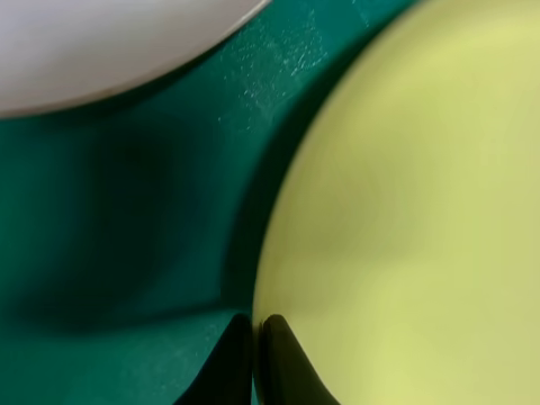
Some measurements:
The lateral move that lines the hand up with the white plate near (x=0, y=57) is 5.5 centimetres left.
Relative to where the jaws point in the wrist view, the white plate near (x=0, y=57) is 6.6 centimetres up.
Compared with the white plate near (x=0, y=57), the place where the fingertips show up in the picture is lower.
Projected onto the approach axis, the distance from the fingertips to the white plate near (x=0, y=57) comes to 1.3 centimetres.
